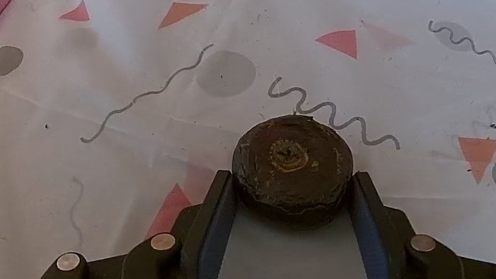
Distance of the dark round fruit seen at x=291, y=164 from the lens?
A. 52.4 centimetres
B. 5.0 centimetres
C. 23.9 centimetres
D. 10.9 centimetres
D
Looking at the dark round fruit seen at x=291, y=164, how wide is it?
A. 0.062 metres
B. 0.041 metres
B
